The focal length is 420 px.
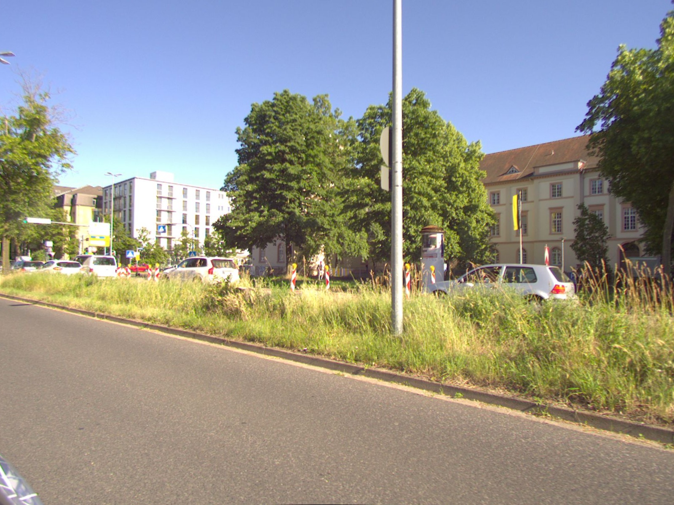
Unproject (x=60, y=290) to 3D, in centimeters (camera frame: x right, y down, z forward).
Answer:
(-971, 131, 1458)

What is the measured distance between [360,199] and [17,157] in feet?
59.1

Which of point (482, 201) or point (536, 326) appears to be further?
point (482, 201)

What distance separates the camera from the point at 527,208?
54.1 meters

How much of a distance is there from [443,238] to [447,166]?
24.5 metres

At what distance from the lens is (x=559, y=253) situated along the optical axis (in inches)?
1998

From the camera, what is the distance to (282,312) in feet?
24.8

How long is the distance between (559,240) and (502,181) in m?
10.4

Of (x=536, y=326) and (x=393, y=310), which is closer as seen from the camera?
(x=536, y=326)

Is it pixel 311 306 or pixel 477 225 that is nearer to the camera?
pixel 311 306

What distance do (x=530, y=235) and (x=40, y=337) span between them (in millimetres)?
54789

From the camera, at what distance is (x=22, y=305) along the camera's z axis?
1433 centimetres

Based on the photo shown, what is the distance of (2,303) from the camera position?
15.4m

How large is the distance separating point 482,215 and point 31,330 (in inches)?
1845

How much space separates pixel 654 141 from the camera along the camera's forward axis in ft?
52.8

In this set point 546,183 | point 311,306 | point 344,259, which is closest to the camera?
point 311,306

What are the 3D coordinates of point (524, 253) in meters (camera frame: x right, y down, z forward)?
(23.87, 0.12, 54.21)

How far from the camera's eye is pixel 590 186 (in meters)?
49.0

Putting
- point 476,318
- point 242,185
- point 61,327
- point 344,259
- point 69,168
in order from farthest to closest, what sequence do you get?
1. point 344,259
2. point 242,185
3. point 69,168
4. point 61,327
5. point 476,318

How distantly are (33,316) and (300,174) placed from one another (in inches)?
971

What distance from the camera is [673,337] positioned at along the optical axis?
4.24m

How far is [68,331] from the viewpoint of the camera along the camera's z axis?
896 cm

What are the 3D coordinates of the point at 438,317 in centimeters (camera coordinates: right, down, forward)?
(146, 90, 609)
